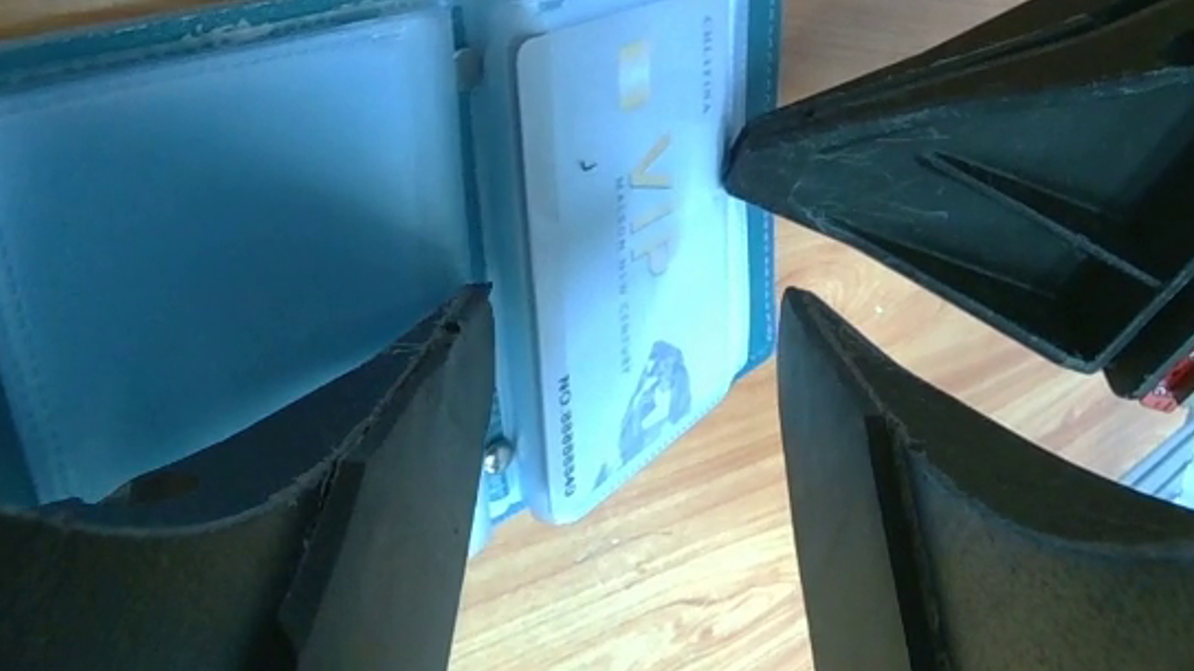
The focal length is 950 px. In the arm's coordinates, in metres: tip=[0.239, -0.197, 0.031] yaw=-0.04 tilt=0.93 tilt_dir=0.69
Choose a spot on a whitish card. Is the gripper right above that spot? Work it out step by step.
Whitish card: at (616, 251)
Spot straight below the gripper: (580, 282)
Offset right in the image ≈ 0.009 m
Offset up in the image ≈ 0.003 m
Image right, in the arm's axes = (cos(yaw), sin(yaw)) = (cos(-0.04), sin(-0.04)) = (0.999, -0.040)
Image up, in the arm's axes = (-sin(yaw), cos(yaw)) = (0.040, 0.999)
Move = offset right × image right + offset up × image up = 0.009 × (0.999, -0.040) + 0.003 × (0.040, 0.999) = (0.009, 0.003) m
Target = tip + move = (0.239, -0.197) + (0.009, 0.003) = (0.248, -0.194) m
Length of the move = √(0.009² + 0.003²) = 0.009 m
Lined up (within 0.02 m)? 0.009 < 0.02, so yes
